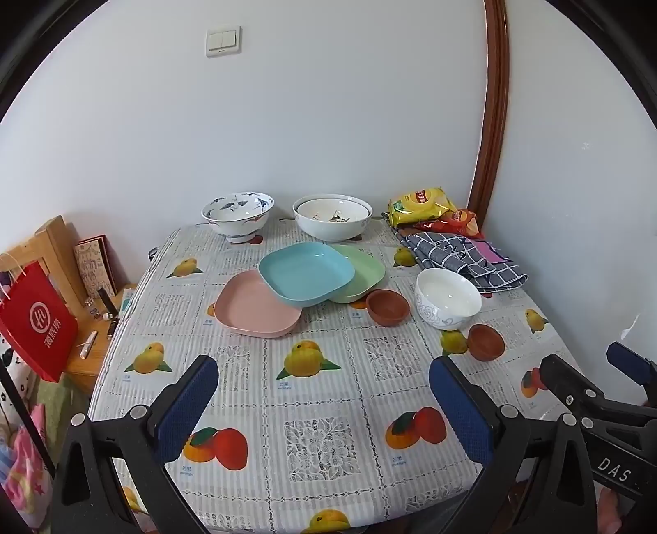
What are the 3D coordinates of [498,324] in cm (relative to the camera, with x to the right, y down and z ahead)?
(33.3, 7.4, 39.8)

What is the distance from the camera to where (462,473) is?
20.7cm

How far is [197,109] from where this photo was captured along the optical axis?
0.474 m

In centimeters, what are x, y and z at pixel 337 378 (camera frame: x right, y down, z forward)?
(1.7, 12.3, 32.1)

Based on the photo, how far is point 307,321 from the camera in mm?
398

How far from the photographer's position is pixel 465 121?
583 mm

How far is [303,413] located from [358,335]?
0.495ft

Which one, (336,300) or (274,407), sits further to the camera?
(336,300)

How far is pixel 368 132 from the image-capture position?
59.4 centimetres

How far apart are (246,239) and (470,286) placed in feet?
1.628

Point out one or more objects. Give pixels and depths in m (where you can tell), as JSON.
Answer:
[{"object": "blue square plate", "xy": [305, 273], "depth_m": 0.435}, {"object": "fruit-print table", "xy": [311, 394], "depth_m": 0.300}, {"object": "blue-patterned bowl", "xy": [237, 214]}, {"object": "large white bowl", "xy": [332, 222]}, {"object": "pink plate", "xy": [254, 308], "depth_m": 0.405}, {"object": "wooden side shelf", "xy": [92, 325]}]

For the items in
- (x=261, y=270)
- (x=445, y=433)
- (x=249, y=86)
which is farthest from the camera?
(x=249, y=86)

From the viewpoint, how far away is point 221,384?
0.981 ft

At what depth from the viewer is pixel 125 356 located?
0.304 m

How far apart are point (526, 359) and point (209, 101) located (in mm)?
904

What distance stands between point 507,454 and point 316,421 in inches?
10.27

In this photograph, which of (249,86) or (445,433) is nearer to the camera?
(445,433)

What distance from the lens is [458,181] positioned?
2.334 feet
